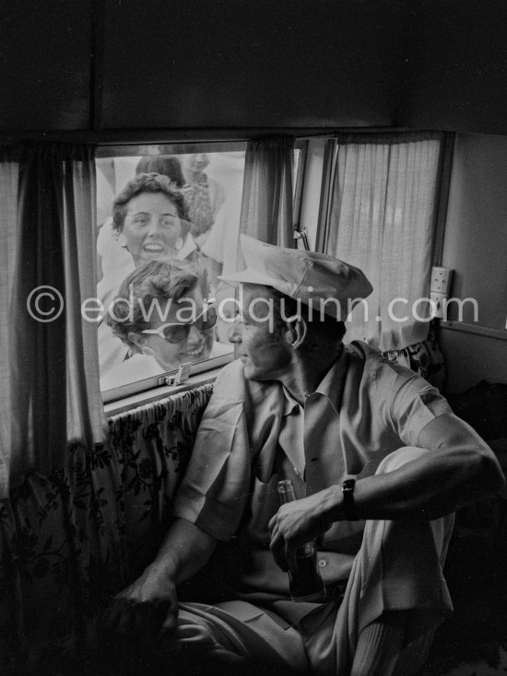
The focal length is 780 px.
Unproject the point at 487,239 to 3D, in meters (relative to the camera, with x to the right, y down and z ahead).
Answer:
(0.88, -0.37, 2.91)

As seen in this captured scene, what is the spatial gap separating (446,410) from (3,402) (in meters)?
0.88

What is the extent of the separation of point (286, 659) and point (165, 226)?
42.6 inches

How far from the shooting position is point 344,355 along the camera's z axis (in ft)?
5.85

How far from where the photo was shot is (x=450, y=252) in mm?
3020

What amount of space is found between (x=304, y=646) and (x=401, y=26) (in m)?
1.76

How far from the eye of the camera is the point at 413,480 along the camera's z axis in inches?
58.0

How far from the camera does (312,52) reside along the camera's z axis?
6.70ft

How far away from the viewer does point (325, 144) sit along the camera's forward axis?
241cm

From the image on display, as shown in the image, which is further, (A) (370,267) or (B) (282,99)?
(A) (370,267)

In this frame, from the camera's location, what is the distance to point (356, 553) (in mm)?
1714

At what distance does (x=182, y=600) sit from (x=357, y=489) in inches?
19.3

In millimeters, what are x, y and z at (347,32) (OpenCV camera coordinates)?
(258, -835, 2123)

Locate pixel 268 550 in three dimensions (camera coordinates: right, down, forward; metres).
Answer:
(0.03, 0.48, 1.75)

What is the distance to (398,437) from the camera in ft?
5.67

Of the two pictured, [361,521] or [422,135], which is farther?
[422,135]

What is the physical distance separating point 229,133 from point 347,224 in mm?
713

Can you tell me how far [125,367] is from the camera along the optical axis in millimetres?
2025

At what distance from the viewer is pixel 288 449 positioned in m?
1.79

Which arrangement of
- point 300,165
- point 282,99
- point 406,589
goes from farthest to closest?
point 300,165 → point 282,99 → point 406,589

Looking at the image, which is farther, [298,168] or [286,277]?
[298,168]

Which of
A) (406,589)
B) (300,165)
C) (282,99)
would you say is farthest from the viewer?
(300,165)

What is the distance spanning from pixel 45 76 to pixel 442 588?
123 centimetres
